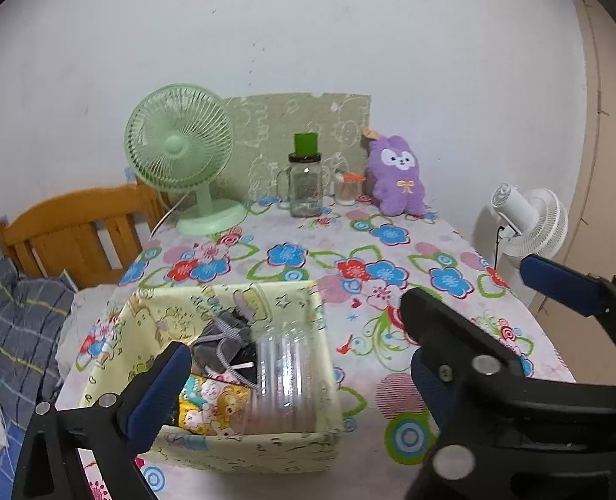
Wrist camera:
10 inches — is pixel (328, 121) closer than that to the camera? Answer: No
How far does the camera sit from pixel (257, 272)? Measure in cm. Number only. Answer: 43.4
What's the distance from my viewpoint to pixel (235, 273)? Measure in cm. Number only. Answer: 43.0
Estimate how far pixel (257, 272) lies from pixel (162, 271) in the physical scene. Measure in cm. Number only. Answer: 18.4
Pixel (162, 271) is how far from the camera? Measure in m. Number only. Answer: 0.440
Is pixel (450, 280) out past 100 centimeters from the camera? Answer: No
